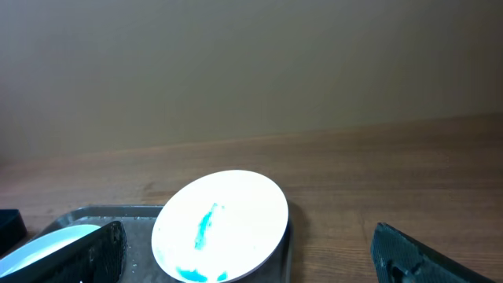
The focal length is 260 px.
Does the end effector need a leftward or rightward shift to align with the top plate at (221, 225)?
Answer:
Left.
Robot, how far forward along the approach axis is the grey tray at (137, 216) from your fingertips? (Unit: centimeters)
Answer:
25.7 cm.
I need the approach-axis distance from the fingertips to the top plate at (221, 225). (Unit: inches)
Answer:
7.9 in.
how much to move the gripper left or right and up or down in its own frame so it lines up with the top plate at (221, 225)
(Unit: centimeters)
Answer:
4.0 cm left and 18.3 cm down.
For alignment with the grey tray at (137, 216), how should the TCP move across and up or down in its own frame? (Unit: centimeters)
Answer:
18.7 cm left and 21.8 cm down.
